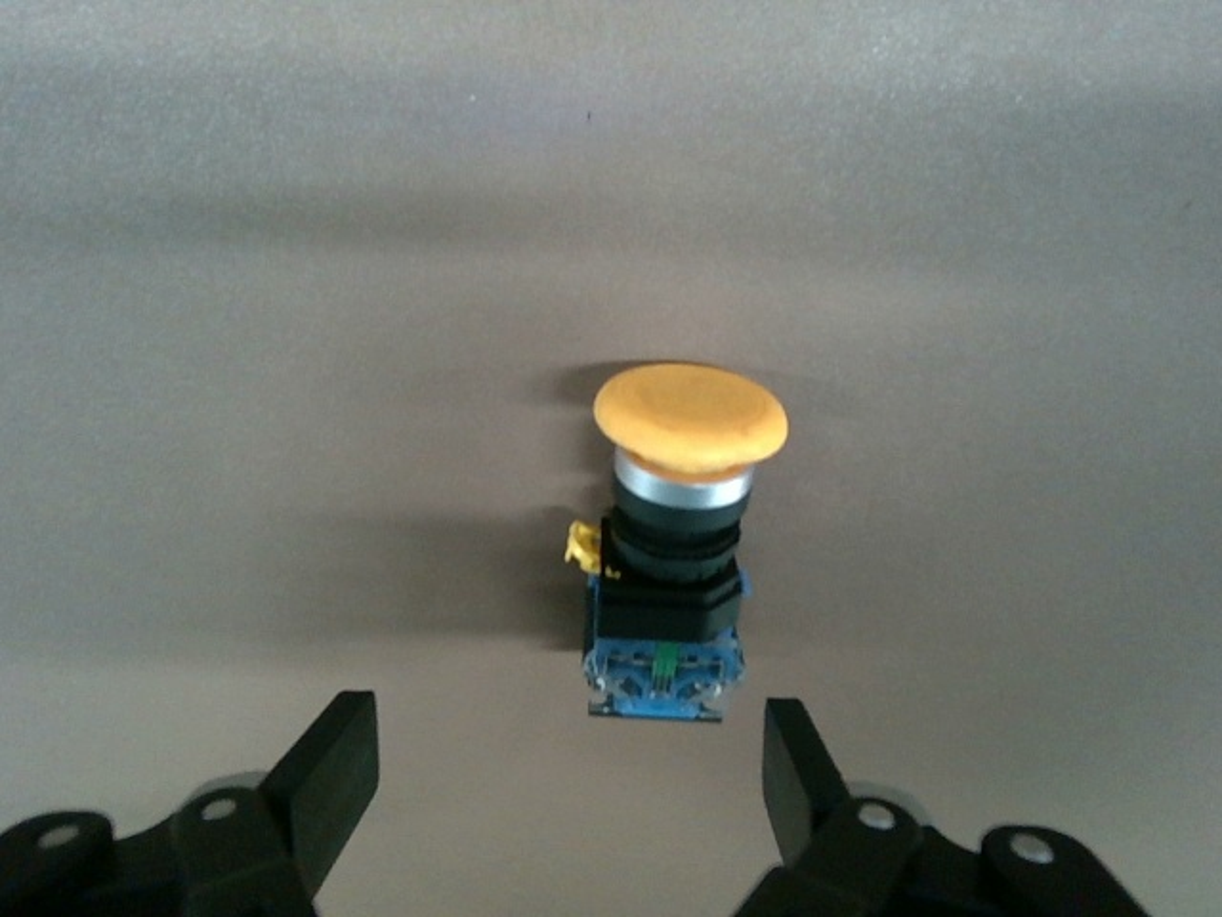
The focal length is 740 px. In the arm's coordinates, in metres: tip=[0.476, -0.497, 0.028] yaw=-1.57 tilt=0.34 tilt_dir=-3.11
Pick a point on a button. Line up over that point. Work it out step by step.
Button: at (671, 554)
Going straight down, the gripper lands at: (575, 644)
Error right in the picture ≈ 0.023 m
Error up in the picture ≈ 0.044 m
Picture right, in the arm's axes = (cos(yaw), sin(yaw)) = (cos(-1.57), sin(-1.57)) = (0.001, -1.000)
Picture up, in the arm's axes = (-sin(yaw), cos(yaw)) = (1.000, 0.001)
Move = error right × picture right + error up × picture up = 0.023 × (0.001, -1.000) + 0.044 × (1.000, 0.001) = (0.044, -0.023) m
New position = tip + move = (0.476, -0.497) + (0.044, -0.023) = (0.520, -0.520) m
Distance to move = √(0.044² + (-0.023)²) = 0.050 m
Lined up before moving (within 0.02 m)? 0.050 ≥ 0.02, so no
